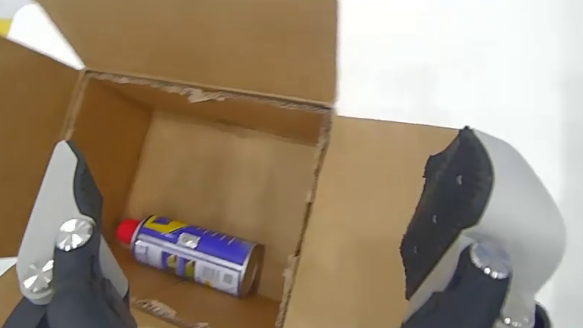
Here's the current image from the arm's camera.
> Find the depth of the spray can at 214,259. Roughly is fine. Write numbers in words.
four hundred twenty-three millimetres
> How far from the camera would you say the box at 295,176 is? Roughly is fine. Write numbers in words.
four hundred eighty-three millimetres
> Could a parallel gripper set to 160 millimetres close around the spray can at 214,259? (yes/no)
yes
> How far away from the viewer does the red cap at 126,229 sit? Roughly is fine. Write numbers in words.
four hundred eighty-seven millimetres
